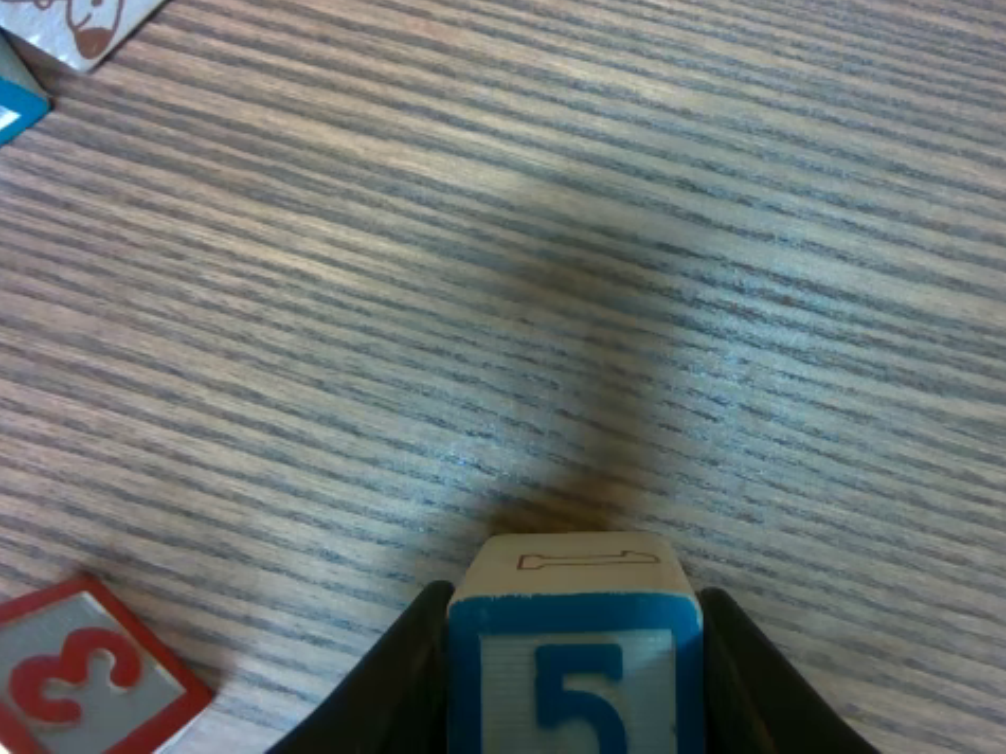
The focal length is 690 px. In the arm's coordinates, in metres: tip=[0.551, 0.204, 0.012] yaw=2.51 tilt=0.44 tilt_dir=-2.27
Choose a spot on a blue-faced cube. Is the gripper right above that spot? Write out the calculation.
Blue-faced cube: pixel (575, 606)
Spot straight below the gripper: (593, 622)
Gap right in the picture ≈ -0.002 m
Gap up in the picture ≈ 0.008 m
Picture right, in the arm's axes = (cos(yaw), sin(yaw)) = (cos(2.51), sin(2.51)) = (-0.807, 0.590)
Picture up, in the arm's axes = (-sin(yaw), cos(yaw)) = (-0.590, -0.807)
Move = gap right × picture right + gap up × picture up = -0.002 × (-0.807, 0.590) + 0.008 × (-0.590, -0.807) = (-0.003, -0.008) m
New position = tip + move = (0.551, 0.204) + (-0.003, -0.008) = (0.548, 0.196) m
Length of the move = √((-0.003)² + (-0.008)²) = 0.009 m
Lined up (within 0.02 m)? 0.009 < 0.02, so yes
